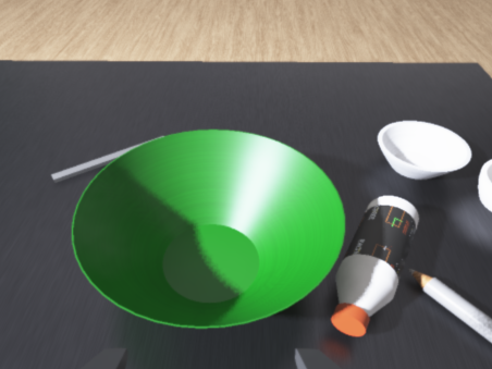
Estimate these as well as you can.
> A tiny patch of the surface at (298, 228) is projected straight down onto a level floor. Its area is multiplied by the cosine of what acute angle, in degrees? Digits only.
51
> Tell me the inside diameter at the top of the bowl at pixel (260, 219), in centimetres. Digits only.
25.2
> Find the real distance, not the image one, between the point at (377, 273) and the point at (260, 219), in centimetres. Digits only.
14.1
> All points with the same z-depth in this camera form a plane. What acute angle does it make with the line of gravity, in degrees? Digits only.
41
